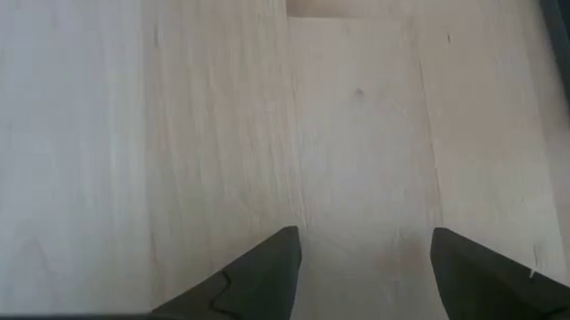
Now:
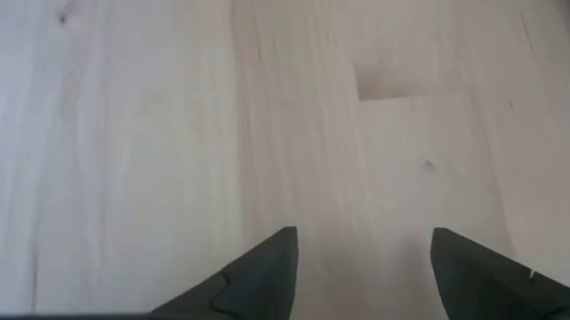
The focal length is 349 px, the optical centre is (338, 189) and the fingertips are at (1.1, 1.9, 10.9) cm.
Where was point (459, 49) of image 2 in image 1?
out of view
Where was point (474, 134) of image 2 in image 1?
[409, 66]
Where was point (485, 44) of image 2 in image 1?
out of view
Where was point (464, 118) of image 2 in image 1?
[400, 48]
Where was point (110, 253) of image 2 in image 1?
out of view
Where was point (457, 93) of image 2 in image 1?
[394, 18]
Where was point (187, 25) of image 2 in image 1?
out of view
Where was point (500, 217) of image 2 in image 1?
[428, 156]
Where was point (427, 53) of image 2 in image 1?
out of view
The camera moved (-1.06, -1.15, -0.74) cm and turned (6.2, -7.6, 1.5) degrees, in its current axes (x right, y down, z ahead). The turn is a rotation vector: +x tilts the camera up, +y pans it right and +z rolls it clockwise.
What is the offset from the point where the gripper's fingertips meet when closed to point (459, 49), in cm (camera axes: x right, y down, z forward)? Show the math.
Match in image 1: out of view, so can't triangulate
Depth ~ 14.5 cm
Right of the camera = (x - centre x) * depth / focal length = (459 - 338) * 14.5 / 349 = 5.0 cm
Down from the camera = (y - centre y) * depth / focal length = (49 - 189) * 14.5 / 349 = -5.8 cm
Offset = (right, down, depth) - fingertips = (5.0, -5.8, 14.5) - (1.1, 1.9, 10.9) = (3.9, -7.7, 3.6) cm
Between the fingers? no
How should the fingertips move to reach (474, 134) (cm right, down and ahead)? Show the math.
Match in image 1: (409, 66)
Lens distortion: small
With the camera's turn undone = (409, 66) rotated by (-6.2, 7.6, -1.5) degrees = (453, 101)
Shift in y = 101 - 134 = -33 px
Pixels from centre = 101 - 189 = -88 px
Depth = (focal length * move down - pixels from centre * move ahead) / shift = (349 * (-1.15) - (-88) * (-0.74)) / (-33) = (-401.35 - 65.12) / (-33) = -466.47 / (-33) = 14.1 cm
Right of the camera = (x - centre x) * depth / focal length = (474 - 338) * 14.1 / 349 = 5.5 cm
Down from the camera = (y - centre y) * depth / focal length = (134 - 189) * 14.1 / 349 = -2.2 cm
Offset = (right, down, depth) - fingertips = (5.5, -2.2, 14.1) - (1.1, 1.9, 10.9) = (4.4, -4.1, 3.2) cm
Between the fingers? no
